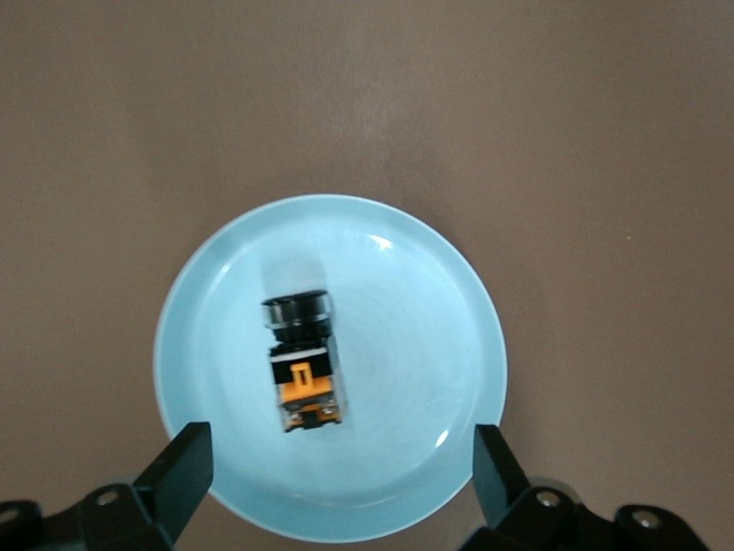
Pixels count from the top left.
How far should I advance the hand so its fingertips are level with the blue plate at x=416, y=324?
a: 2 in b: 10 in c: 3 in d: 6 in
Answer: c
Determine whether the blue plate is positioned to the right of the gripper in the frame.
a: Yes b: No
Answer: a
